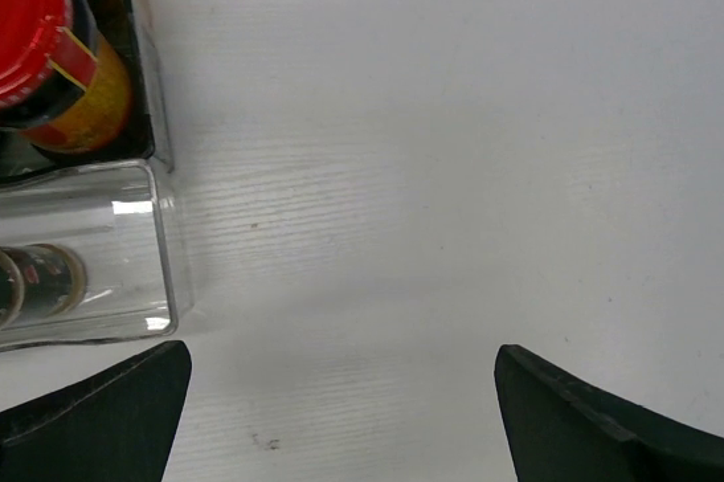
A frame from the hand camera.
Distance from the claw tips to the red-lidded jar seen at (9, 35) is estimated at 0.137 meters.
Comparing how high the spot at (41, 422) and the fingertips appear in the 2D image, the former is lower.
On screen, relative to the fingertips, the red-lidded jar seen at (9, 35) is higher.
